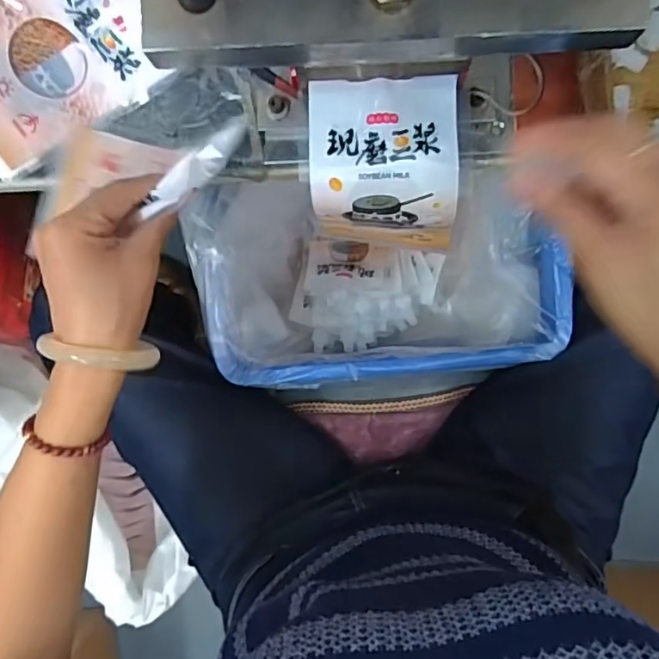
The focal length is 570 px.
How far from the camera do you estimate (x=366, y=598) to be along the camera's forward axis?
304mm

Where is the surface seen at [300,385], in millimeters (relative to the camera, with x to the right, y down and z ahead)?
(-29, 57, 569)

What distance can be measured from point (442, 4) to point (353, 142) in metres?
0.108

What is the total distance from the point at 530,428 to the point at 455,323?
180 millimetres

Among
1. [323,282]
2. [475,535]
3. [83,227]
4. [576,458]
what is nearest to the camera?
[83,227]

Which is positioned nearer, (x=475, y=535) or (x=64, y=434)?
(x=64, y=434)

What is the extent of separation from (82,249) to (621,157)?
0.282m

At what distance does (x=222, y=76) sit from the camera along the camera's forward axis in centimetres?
41.4

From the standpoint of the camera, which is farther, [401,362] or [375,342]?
[375,342]

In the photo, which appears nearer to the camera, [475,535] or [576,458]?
[475,535]

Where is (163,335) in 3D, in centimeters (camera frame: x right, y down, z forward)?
(-21.7, 0.7, 74.0)

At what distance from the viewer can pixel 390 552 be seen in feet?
1.286

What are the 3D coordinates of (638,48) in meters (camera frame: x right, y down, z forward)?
(0.210, -0.191, 0.385)

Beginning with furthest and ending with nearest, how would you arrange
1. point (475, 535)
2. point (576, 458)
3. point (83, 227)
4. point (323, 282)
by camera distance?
point (323, 282) > point (576, 458) > point (475, 535) > point (83, 227)

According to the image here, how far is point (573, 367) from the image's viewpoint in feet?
1.777

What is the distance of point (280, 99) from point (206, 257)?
0.198 m

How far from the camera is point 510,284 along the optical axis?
0.589 m

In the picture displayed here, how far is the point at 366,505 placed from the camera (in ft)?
1.532

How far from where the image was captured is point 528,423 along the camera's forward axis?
55.2 cm

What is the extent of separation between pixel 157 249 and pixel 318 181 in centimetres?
11.1

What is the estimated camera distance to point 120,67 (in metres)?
0.405

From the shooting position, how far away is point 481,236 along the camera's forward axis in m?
0.606

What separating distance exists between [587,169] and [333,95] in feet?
0.549
